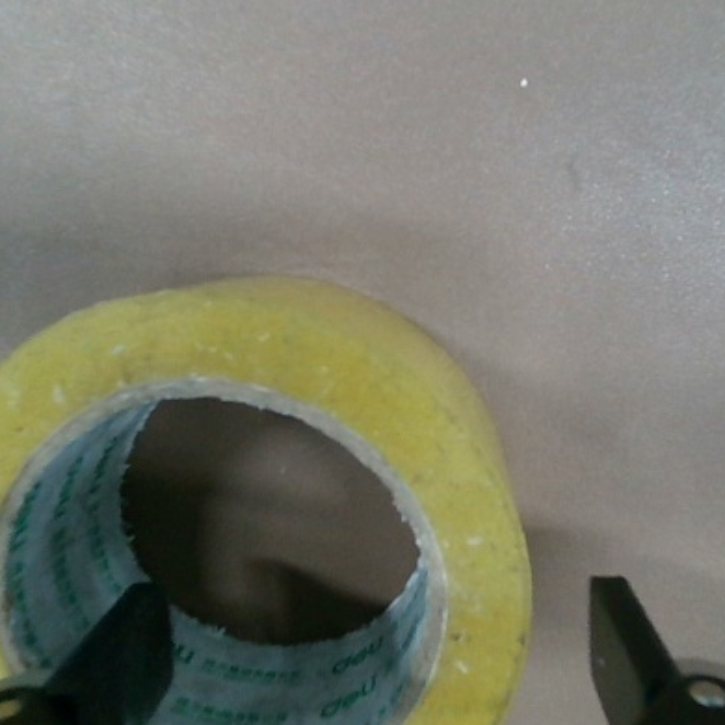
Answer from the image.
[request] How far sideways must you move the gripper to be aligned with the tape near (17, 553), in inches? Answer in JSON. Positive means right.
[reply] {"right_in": -2.5}
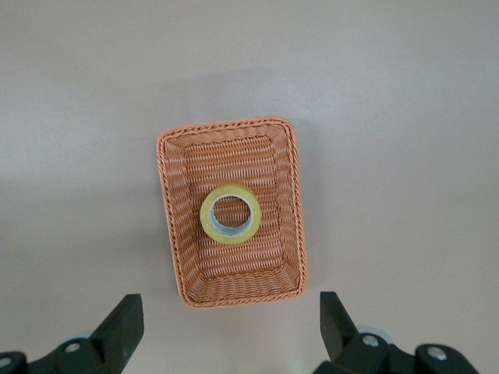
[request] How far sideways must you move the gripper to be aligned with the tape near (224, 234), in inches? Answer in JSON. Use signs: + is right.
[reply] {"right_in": -1.4}
